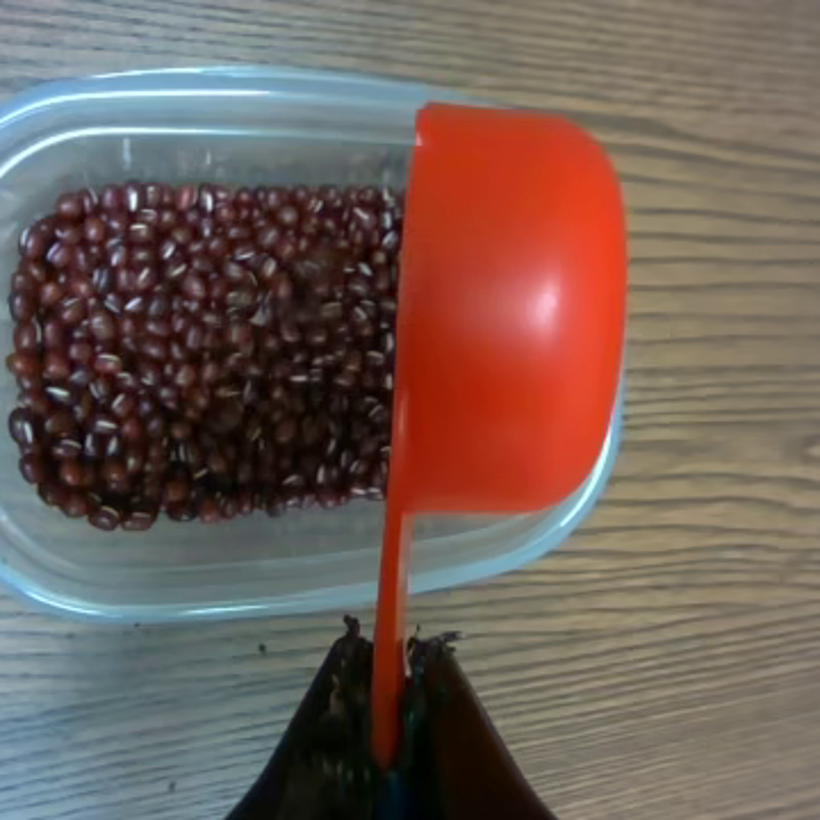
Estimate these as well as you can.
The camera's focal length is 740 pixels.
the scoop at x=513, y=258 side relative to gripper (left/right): Right
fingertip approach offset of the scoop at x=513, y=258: 0.02 m
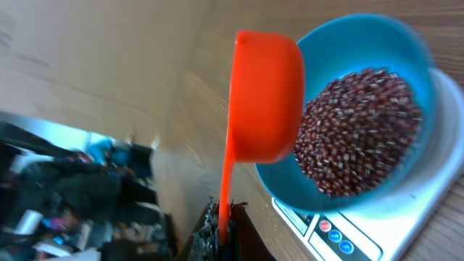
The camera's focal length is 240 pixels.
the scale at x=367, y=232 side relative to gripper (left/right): Right
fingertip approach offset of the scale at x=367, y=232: 0.08 m
